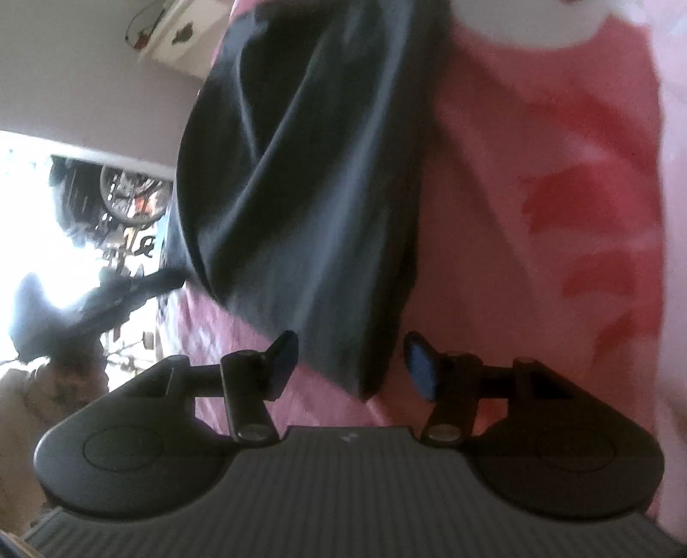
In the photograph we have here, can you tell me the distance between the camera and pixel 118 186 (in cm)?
124.8

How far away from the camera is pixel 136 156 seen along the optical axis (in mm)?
987

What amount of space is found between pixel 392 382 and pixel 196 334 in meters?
0.24

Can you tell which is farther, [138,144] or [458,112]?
[138,144]

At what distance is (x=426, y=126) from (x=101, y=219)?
1.78 metres

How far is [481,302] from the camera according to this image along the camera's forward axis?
0.467ft

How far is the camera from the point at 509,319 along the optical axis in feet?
0.44

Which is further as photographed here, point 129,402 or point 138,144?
point 138,144

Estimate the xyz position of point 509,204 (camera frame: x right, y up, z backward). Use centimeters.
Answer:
(7.3, 3.2, -13.5)

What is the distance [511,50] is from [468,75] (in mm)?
31

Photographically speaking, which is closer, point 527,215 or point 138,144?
point 527,215

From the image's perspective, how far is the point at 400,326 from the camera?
16.4cm

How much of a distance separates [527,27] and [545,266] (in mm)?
136

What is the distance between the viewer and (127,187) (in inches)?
51.09

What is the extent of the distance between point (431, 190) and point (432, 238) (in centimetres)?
2.6

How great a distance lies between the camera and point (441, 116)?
6.06 inches

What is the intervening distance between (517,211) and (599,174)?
45mm

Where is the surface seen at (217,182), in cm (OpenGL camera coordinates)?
(-10.7, 7.2, -23.1)

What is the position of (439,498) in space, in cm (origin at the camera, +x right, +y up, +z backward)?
(1.4, -3.7, -4.2)

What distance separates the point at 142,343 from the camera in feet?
5.55

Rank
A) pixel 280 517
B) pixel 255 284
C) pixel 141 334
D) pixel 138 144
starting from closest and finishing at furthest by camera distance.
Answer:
pixel 280 517 < pixel 255 284 < pixel 138 144 < pixel 141 334

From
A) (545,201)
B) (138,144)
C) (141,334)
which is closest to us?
(545,201)

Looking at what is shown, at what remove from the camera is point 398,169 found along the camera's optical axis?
0.15m
